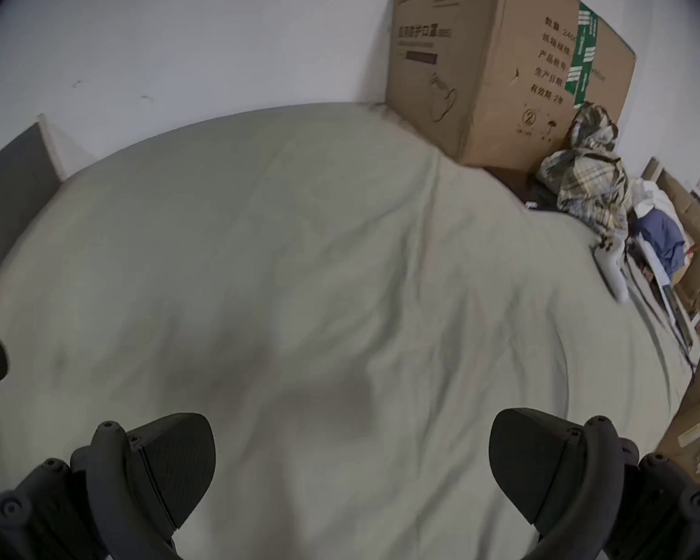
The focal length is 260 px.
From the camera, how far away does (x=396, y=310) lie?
0.761 ft

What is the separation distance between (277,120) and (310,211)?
482mm

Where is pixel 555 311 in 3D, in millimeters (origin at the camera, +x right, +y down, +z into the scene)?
(239, 35, 238)

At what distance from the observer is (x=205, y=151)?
1.560ft

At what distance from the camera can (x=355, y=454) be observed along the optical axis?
0.153 metres

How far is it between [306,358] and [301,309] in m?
0.048

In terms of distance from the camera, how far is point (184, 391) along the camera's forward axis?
0.169 metres

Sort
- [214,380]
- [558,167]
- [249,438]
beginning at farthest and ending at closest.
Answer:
[558,167] > [214,380] > [249,438]

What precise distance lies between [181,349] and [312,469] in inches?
5.87

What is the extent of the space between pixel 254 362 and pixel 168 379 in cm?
8.1

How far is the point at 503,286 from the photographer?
10.14 inches

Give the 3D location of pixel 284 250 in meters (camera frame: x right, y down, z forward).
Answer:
(-0.072, -0.032, 0.275)

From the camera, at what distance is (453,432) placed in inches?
6.42

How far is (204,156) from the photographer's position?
0.458m

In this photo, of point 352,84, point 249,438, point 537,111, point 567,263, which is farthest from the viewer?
point 352,84

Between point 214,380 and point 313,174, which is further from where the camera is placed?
point 313,174

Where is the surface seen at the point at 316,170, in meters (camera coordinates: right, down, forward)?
(-0.056, -0.181, 0.403)

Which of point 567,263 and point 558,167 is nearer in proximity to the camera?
point 567,263

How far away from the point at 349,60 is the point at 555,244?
2.932ft

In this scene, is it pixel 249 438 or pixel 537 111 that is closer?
pixel 249 438

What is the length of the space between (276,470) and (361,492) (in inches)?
2.35

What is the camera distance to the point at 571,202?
36.8 cm

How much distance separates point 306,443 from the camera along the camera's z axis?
0.512 feet
